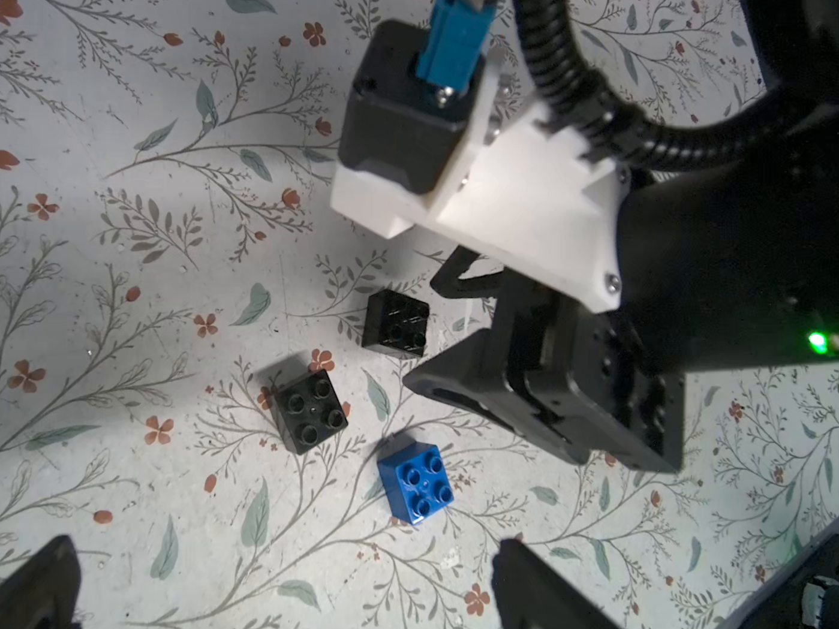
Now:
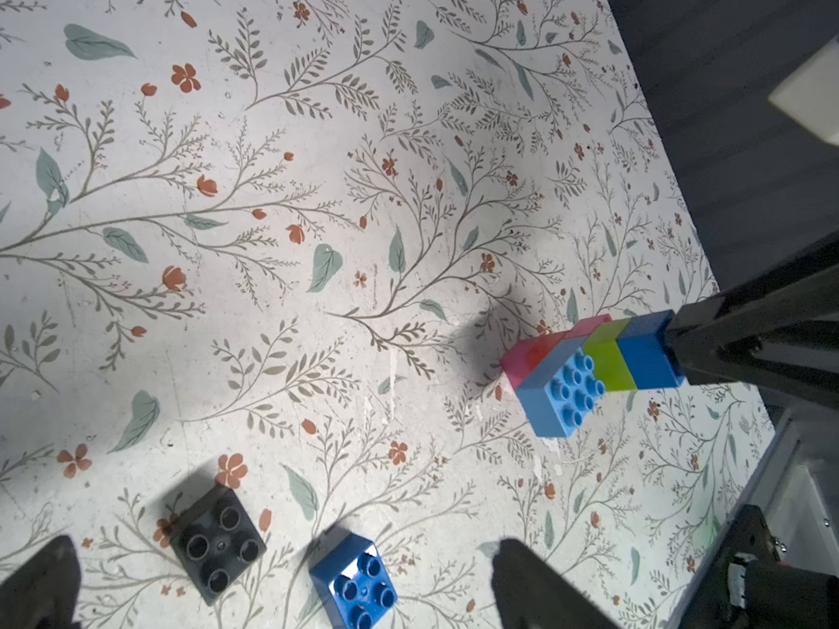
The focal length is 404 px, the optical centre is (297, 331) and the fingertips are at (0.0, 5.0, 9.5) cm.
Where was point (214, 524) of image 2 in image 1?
[310, 392]
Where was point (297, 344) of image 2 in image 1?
[385, 272]
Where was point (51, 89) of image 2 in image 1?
[212, 34]
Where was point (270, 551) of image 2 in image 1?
[345, 437]
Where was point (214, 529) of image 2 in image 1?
[309, 395]
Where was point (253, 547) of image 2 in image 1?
[339, 418]
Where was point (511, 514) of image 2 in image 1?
[567, 469]
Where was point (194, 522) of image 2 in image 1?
[292, 388]
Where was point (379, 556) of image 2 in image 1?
[441, 461]
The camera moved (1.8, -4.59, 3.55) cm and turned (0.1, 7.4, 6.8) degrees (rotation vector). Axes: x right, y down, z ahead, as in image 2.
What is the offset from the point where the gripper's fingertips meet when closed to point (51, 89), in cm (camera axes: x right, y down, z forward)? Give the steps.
In image 1: (212, 34)
Lens distortion: small
With the camera's turn undone = (212, 34) rotated by (-0.1, -7.4, -6.8) degrees = (119, 38)
Shift in x = 119 − 51 = 68 px
Pixels from centre = 119 − 297 = -178 px
Depth = (focal length × move right − pixels from centre × move ahead) / shift = (404 × 1.8 − (-178) × 3.55) / 68 = (727.2 − (-631.9)) / 68 = 1359.1 / 68 = 20.0 cm
Right of the camera ≈ -12.3 cm
Down from the camera ≈ -11.3 cm
Offset = (right, down, depth) − fingertips = (-12.3, -11.3, 20.0) − (0.0, 5.0, 9.5) = (-12.3, -16.3, 10.5) cm
Is that point where the fingertips would close? no
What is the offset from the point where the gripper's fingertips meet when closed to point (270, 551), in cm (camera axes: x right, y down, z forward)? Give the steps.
In image 1: (345, 437)
Lens distortion: small
With the camera's turn undone = (345, 437) rotated by (-0.1, -7.4, -6.8) degrees = (305, 434)
Shift in y = 434 − 551 = -117 px
Pixels from centre = 434 − 331 = 103 px
Depth = (focal length × move down − pixels from centre × move ahead) / shift = (404 × (-4.59) − 103 × 3.55) / (-117) = (-1854.36 − 365.65) / (-117) = -2220.01 / (-117) = 19.0 cm
Right of the camera ≈ -1.3 cm
Down from the camera ≈ 9.7 cm
Offset = (right, down, depth) − fingertips = (-1.3, 9.7, 19.0) − (0.0, 5.0, 9.5) = (-1.3, 4.7, 9.5) cm
Is that point where the fingertips would close? no
